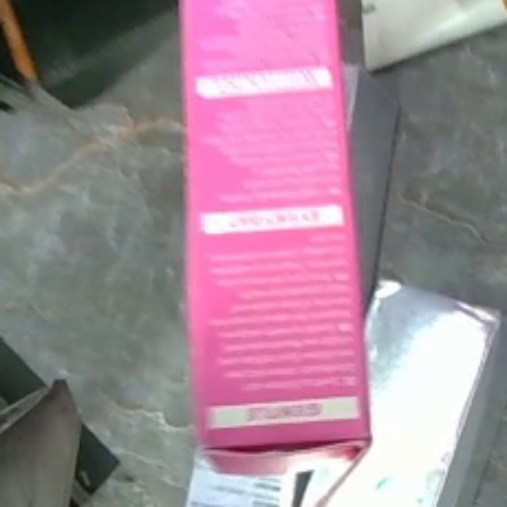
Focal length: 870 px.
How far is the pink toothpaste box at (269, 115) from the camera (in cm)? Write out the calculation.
Real size ≈ 3.2 cm
Edge pixels: (188, 120), (345, 112)
Size in pixels = sqrt((345 - 188)^2 + (120 - 112)^2) = 157 px
Depth = focal length * real size / size in pixels = 870 * 3.2 / 157 = 17.7 cm
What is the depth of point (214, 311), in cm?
16.6
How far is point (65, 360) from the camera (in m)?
0.398
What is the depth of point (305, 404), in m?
0.161
